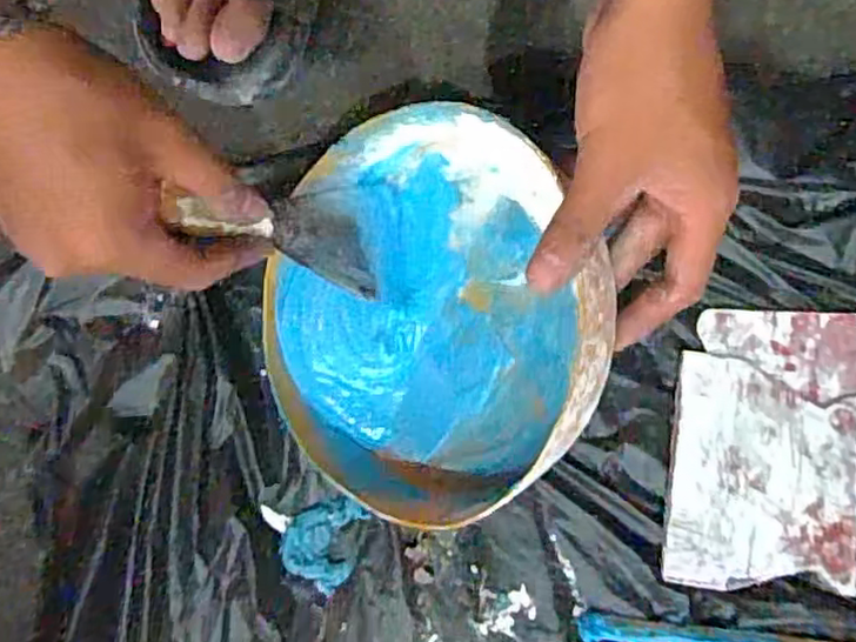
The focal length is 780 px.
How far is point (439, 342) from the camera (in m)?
0.374
